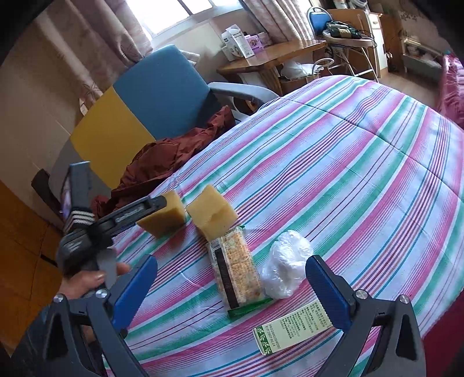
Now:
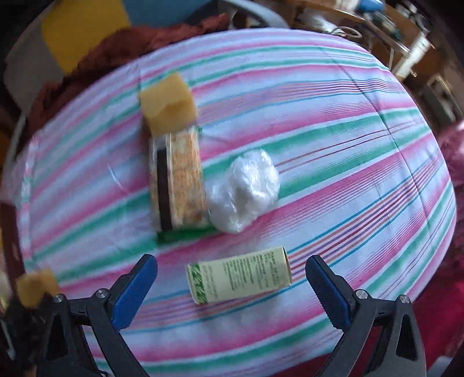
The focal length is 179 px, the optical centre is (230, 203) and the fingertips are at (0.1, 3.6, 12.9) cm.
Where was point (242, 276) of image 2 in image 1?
[296, 326]
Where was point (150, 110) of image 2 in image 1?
[199, 221]
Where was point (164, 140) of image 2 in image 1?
[218, 242]
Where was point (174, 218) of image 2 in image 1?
[239, 298]
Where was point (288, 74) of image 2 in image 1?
[293, 148]
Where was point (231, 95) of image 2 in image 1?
[257, 189]
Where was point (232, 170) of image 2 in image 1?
[272, 252]
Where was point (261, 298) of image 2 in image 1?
[319, 342]
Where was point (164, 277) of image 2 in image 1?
[238, 343]
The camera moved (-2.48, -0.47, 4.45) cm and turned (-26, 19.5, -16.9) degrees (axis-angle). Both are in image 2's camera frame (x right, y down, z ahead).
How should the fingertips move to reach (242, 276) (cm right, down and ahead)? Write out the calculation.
Match in image 1: (296, 326)
Lens distortion: too large to triangulate
Estimated depth ≈ 11.7 cm
Right of the camera ≈ 0.8 cm
Down from the camera ≈ 5.1 cm
Offset = (right, down, depth) - fingertips = (0.8, 5.1, 11.7) - (0.1, 3.6, 12.9) = (0.7, 1.5, -1.2) cm
Would the fingertips close on that exact spot? maybe
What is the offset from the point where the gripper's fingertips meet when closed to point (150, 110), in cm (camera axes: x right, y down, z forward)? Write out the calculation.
Match in image 1: (199, 221)
Lens distortion: too large to triangulate
Estimated depth ≈ 14.9 cm
Right of the camera ≈ -8.1 cm
Down from the camera ≈ -9.3 cm
Offset = (right, down, depth) - fingertips = (-8.1, -9.3, 14.9) - (0.1, 3.6, 12.9) = (-8.2, -12.9, 2.0) cm
Would the fingertips close on that exact spot? no
